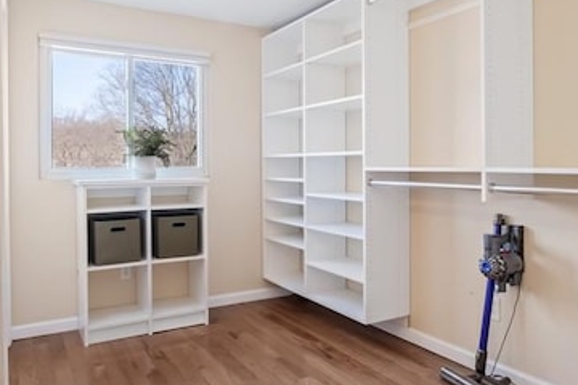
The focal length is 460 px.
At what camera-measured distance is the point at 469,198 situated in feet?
8.88

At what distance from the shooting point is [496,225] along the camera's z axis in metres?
2.45

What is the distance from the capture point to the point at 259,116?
159 inches

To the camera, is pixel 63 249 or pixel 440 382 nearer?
pixel 440 382

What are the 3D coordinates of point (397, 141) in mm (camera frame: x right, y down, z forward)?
(693, -334, 2963)

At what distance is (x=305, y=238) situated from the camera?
351cm

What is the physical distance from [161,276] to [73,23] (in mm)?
2039

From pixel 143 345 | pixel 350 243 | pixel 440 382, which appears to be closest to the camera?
pixel 440 382

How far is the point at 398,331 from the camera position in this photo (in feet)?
10.4

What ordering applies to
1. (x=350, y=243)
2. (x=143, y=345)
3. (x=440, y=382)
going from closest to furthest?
(x=440, y=382), (x=143, y=345), (x=350, y=243)

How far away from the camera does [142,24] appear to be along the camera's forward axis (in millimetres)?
3479

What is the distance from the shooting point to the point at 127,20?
342 centimetres

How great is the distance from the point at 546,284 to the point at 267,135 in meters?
2.39

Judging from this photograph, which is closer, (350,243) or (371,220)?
(371,220)

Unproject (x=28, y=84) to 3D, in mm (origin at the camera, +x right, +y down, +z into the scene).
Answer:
(-1842, -767, 3085)

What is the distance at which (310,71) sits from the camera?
338 cm

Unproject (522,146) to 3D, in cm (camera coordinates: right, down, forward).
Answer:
(116, -24, 233)

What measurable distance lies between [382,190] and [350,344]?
41.3 inches

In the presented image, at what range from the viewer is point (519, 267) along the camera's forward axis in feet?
7.81

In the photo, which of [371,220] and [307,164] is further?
[307,164]

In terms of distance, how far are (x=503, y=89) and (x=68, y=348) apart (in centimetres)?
301

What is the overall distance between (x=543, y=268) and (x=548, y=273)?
3 centimetres

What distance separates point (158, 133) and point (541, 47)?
2.49 meters
